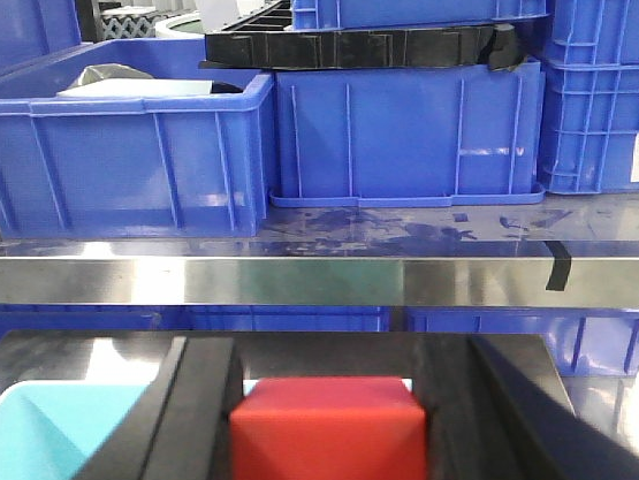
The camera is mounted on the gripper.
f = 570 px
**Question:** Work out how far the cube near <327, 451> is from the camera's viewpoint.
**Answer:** About 9.7 cm from the camera.

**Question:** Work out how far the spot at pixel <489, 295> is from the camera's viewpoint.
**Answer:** About 57.3 cm from the camera.

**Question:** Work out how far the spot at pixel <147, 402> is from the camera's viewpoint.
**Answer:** About 9.3 cm from the camera.

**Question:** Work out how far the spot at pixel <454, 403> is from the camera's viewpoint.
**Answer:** About 9.0 cm from the camera.

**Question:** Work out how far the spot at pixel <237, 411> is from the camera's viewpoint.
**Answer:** About 9.7 cm from the camera.

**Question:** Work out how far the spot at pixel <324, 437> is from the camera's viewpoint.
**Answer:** About 9.7 cm from the camera.

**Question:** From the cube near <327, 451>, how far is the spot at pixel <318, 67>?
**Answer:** The distance is about 61.5 cm.

